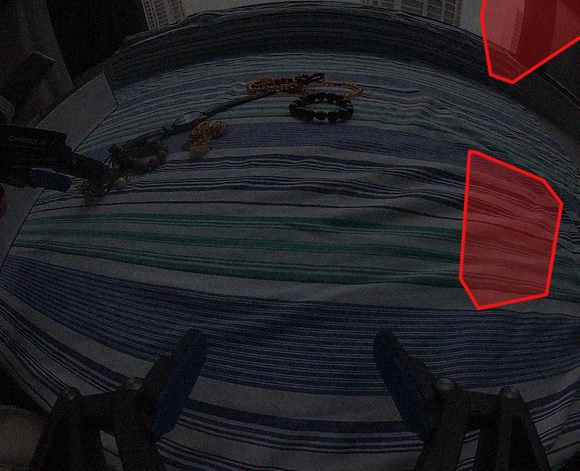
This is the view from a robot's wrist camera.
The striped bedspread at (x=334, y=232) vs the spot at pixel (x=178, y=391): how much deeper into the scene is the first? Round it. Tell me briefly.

0.10 m behind.

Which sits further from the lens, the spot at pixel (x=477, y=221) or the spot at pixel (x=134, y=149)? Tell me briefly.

The spot at pixel (x=134, y=149), I'd say.

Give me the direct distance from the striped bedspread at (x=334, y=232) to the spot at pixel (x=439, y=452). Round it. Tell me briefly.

0.14 m

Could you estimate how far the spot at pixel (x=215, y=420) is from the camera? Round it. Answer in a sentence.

That's 0.10 m.

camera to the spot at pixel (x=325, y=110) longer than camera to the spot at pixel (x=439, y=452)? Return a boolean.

True

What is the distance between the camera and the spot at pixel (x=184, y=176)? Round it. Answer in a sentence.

That's 0.22 m.

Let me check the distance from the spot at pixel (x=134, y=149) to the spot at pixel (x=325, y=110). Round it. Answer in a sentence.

They're about 0.23 m apart.

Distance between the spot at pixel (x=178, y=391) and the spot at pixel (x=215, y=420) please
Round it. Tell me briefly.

About 0.06 m.

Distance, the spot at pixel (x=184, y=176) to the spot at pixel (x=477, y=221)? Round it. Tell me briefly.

Somewhere around 0.26 m.

